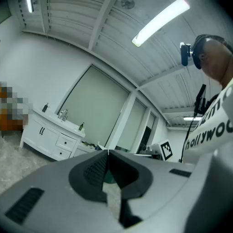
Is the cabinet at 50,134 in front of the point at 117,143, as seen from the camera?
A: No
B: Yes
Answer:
B
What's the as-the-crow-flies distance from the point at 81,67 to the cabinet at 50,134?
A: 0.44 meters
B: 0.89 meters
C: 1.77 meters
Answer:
C
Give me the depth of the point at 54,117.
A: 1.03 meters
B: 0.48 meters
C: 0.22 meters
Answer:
A
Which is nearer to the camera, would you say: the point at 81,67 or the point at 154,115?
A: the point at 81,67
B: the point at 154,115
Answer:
A
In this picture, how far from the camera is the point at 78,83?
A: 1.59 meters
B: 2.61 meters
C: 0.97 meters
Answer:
A
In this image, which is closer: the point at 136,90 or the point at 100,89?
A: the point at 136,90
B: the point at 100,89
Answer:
B
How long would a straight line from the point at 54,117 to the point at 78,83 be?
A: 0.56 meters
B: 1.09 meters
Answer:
B
